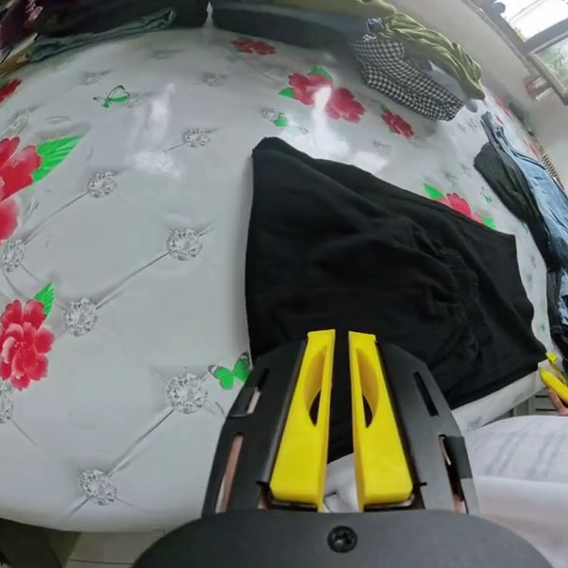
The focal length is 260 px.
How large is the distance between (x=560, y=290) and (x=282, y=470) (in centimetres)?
107.3

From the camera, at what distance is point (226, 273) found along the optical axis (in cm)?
28.2

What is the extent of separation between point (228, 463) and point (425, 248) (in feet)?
1.221

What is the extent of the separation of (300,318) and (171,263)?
14.4 centimetres

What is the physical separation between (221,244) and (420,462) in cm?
27.6

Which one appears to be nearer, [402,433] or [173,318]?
[402,433]

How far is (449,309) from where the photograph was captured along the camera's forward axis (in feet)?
1.049

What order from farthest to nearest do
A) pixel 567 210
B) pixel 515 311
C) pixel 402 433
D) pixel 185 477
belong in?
pixel 567 210 > pixel 515 311 > pixel 185 477 > pixel 402 433

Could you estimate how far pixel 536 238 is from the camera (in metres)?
0.669

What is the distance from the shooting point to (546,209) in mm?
680

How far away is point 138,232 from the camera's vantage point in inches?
10.54

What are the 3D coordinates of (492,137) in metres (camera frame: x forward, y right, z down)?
(0.797, 0.802, -0.665)

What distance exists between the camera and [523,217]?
25.96 inches

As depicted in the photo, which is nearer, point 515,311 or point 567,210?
point 515,311

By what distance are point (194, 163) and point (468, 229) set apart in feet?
1.640

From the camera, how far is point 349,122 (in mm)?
450

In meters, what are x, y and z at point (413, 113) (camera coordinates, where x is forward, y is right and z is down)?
(0.568, 0.302, -0.462)

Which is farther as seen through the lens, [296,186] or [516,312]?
[516,312]

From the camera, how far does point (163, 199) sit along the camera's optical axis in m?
0.288

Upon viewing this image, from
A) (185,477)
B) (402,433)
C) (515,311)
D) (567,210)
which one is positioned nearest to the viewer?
(402,433)

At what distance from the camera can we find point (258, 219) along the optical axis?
29.2 cm

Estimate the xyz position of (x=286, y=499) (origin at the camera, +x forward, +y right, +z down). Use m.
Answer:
(0.054, -0.002, 0.054)

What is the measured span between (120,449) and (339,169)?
1.299 feet
